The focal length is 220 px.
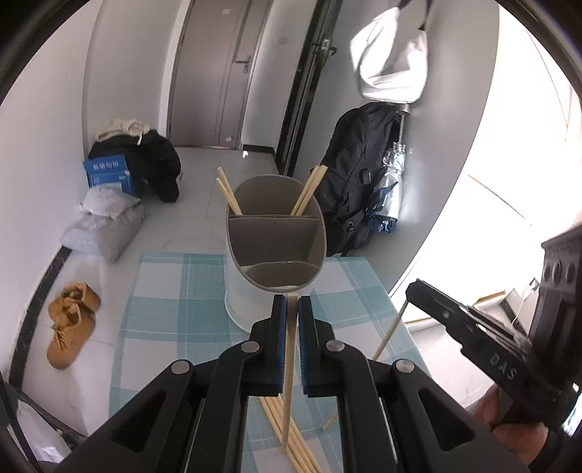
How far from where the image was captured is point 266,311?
0.794 ft

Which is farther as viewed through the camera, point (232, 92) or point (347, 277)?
point (232, 92)

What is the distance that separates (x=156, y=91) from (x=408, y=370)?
2.463 metres

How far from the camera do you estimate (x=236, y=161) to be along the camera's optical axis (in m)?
1.983

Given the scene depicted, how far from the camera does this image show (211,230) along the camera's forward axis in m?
1.100

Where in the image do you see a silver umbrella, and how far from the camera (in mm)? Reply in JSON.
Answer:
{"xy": [391, 186], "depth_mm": 465}

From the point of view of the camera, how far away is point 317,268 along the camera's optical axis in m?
0.243

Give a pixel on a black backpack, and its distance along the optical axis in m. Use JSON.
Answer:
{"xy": [357, 175], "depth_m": 0.510}

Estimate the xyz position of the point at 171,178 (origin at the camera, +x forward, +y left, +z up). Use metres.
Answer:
(1.126, 0.693, 0.407)

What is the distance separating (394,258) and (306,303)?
0.498m

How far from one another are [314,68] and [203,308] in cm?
99.6

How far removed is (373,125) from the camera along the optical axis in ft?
1.485

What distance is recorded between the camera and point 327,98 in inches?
35.06

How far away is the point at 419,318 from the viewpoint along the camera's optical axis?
2.460 feet

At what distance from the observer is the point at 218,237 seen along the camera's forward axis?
3.510 ft

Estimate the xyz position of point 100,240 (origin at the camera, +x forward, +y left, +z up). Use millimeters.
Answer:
(706, 819, 33)

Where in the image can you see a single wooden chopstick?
(290, 364)

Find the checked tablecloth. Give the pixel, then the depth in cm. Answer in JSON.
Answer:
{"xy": [164, 313], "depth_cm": 26.5}

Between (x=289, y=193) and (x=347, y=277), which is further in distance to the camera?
(x=347, y=277)

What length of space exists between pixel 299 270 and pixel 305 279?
1.2 centimetres

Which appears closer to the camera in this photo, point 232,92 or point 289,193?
point 289,193

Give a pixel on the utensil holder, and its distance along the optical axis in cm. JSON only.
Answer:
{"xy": [276, 240], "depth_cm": 26.1}
